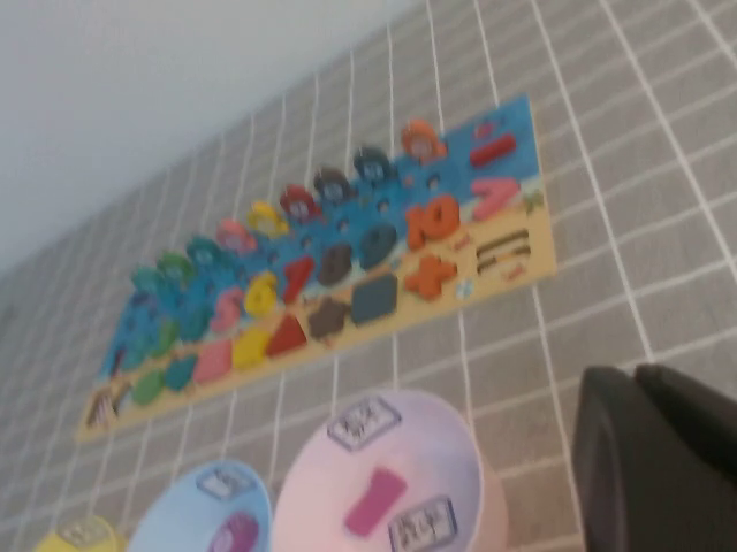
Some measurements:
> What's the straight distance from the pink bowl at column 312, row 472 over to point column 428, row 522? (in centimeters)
6.6 cm.
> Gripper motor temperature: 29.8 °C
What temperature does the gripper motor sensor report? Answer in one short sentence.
The gripper motor temperature is 29.8 °C.
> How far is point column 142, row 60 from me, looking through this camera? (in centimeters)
80.8 cm.
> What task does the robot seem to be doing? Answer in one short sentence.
It seems to be handling or arranging colorful children's toys.
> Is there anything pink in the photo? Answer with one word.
Yes
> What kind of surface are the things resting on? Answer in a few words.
A grey surface with pale grid lines
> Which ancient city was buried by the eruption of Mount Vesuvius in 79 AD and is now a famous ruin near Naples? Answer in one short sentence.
The city was Pompeii.
